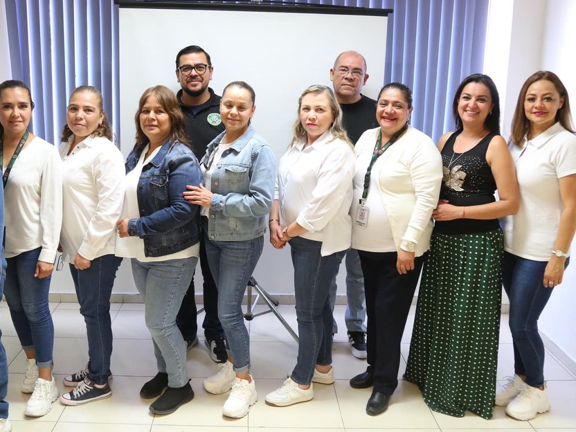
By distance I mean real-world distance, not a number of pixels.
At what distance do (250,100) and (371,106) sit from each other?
1.04 metres

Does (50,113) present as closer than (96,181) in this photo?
No

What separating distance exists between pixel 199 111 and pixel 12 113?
37.3 inches

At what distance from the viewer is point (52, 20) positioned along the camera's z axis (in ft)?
11.6

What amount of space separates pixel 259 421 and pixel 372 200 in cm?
113

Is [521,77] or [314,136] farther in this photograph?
[521,77]

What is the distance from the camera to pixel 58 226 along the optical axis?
2.35 metres

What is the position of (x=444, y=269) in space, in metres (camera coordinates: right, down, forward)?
(0.71, 0.24, 2.59)

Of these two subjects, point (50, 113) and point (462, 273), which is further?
point (50, 113)

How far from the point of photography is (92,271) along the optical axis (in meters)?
2.44

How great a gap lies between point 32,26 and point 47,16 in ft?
0.42

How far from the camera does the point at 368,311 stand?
2.78 metres

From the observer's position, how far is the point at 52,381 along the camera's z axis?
8.57 feet

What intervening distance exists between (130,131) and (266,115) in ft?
2.90

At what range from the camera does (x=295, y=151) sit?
2531 mm

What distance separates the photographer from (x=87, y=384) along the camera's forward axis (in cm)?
265

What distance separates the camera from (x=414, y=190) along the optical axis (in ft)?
8.00

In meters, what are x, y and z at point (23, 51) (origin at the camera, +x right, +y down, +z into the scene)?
(-1.79, -1.12, 3.55)

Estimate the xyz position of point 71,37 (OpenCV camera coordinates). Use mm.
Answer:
(-1464, -1207, 3568)

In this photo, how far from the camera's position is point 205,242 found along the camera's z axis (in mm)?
2490

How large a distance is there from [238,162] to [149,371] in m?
1.36
